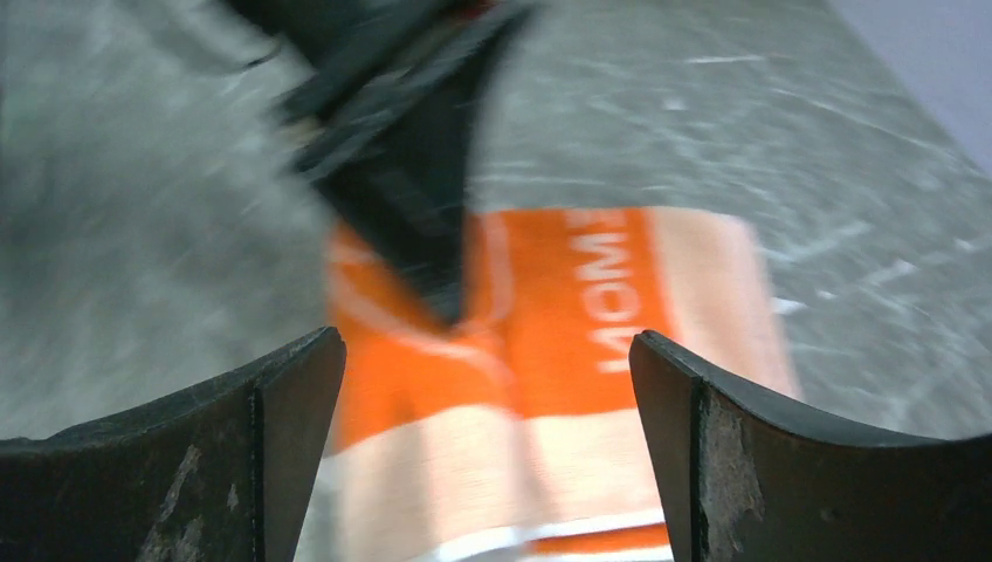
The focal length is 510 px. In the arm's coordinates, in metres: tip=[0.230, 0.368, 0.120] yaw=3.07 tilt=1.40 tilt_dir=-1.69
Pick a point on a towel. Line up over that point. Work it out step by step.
Towel: pixel (562, 316)
Spot straight below the gripper: (460, 393)
Error right in the image ~ 0.057 m
Error up in the image ~ 0.057 m
Image right, in the arm's axes = (cos(yaw), sin(yaw)) = (cos(3.07), sin(3.07)) = (-0.997, 0.072)
Image up, in the arm's axes = (-sin(yaw), cos(yaw)) = (-0.072, -0.997)
Move = error right * image right + error up * image up = 0.057 * (-0.997, 0.072) + 0.057 * (-0.072, -0.997) = (-0.061, -0.053) m
New position = tip + move = (0.230, 0.368) + (-0.061, -0.053) = (0.169, 0.315) m
Distance to move = sqrt((-0.061)**2 + (-0.053)**2) = 0.081 m
Lined up to begin with (within 0.02 m)? 0.081 >= 0.02, so no
